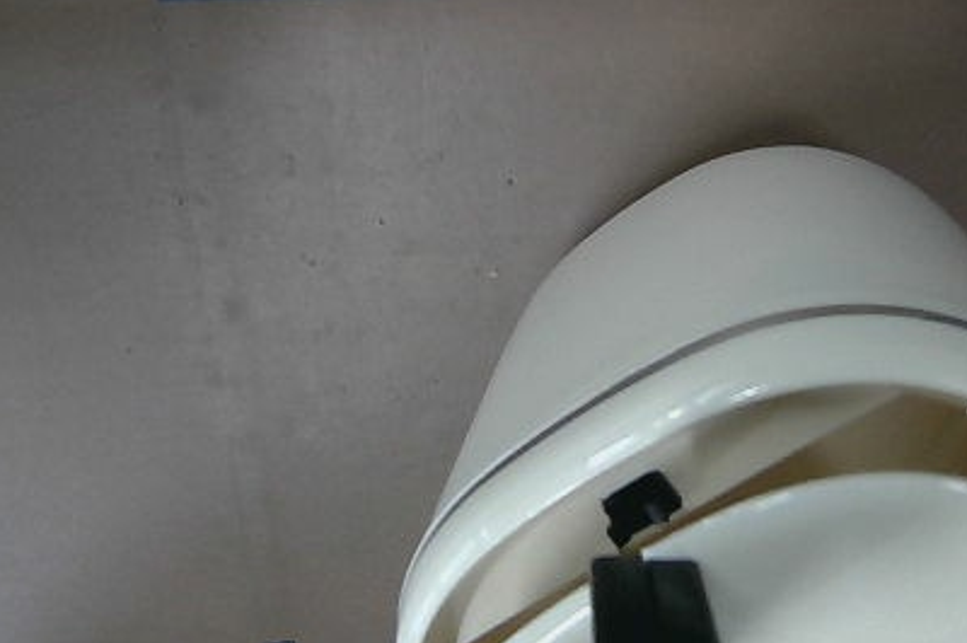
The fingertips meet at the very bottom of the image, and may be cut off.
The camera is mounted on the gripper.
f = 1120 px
How far above or below the gripper's pointing line does the can seen at (753, 247) sit in the in-hand camera? Roughly is fine. Spell it out. Answer: Up by five centimetres
How far must the end effector move forward until its tips are level with the lid seen at (895, 578)? Roughly is fine. Spell it out. Answer: One centimetre
how to center the jaws on the lid seen at (895, 578)? left or right, up or down, how much
Roughly is fine. Spell it out. Answer: Right by four centimetres / up by zero centimetres
Would the hand remain short of the can seen at (753, 247) following a 11 centimetres forward move along its axis? Answer: No
